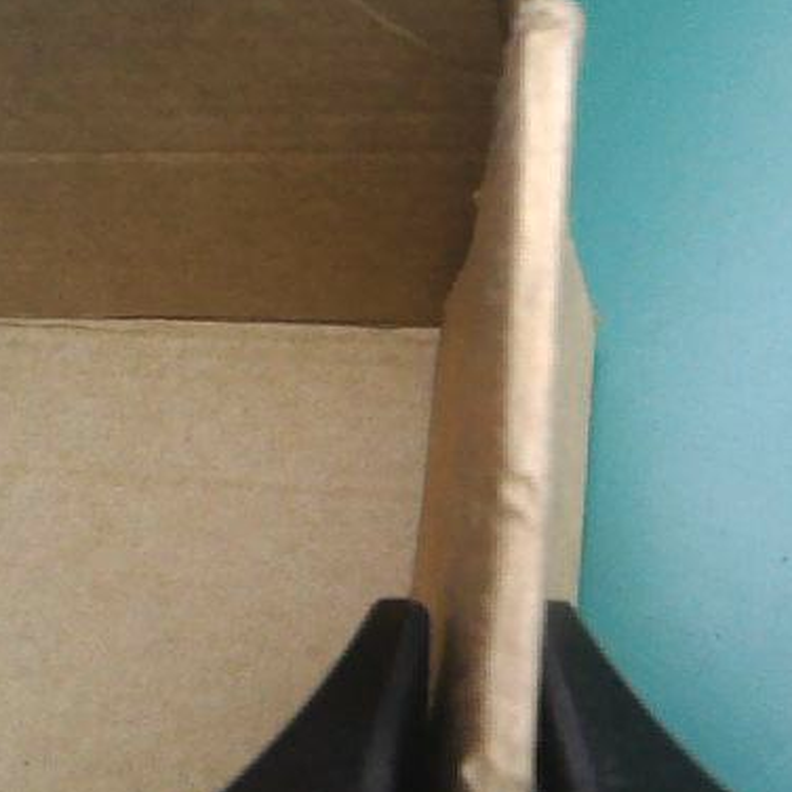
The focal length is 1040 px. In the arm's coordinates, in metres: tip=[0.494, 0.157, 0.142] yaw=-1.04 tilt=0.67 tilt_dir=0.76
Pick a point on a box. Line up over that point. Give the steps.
Box: pixel (148, 399)
Where the gripper would land: (528, 688)
Error right in the image: about -0.074 m
Error up in the image: about 0.052 m
Image right, in the arm's axes = (cos(yaw), sin(yaw)) = (cos(-1.04), sin(-1.04)) = (0.506, -0.862)
Image up, in the arm's axes = (-sin(yaw), cos(yaw)) = (0.862, 0.506)
Move = error right * image right + error up * image up = -0.074 * (0.506, -0.862) + 0.052 * (0.862, 0.506) = (0.007, 0.090) m
Target = tip + move = (0.494, 0.157) + (0.007, 0.090) = (0.501, 0.247) m
Length of the move = sqrt(0.007^2 + 0.090^2) = 0.090 m
Already lined up (within 0.02 m)? 0.090 >= 0.02, so no
